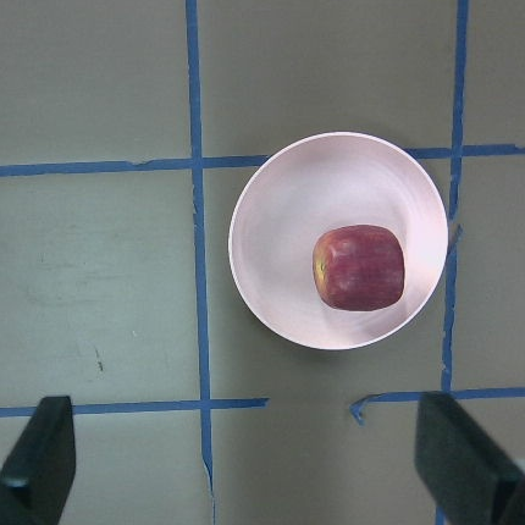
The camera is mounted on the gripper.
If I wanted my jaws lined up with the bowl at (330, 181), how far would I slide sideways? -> It's 0.096 meters to the right.
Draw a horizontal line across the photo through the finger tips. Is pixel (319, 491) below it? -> Yes.
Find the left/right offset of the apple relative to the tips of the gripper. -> That's 0.106 meters to the right.
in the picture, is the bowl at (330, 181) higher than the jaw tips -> Yes.
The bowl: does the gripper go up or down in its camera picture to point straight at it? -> Go up.
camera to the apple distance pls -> It's roughly 0.463 meters from the lens.
